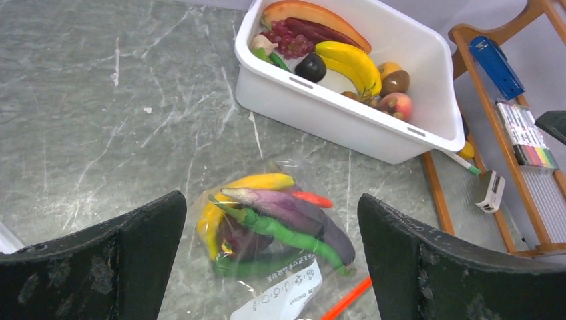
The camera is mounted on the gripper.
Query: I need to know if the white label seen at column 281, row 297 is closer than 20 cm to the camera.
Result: No.
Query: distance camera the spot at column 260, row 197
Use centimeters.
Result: The spot at column 260, row 197 sits about 36.8 cm away.
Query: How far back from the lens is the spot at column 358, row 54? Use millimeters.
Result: The depth is 618 mm.
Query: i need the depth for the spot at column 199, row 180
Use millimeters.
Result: Close to 456 mm.
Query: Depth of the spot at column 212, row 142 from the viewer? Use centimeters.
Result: I'd say 49.1 cm.
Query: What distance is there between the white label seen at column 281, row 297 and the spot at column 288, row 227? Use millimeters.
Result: Estimated: 92 mm.
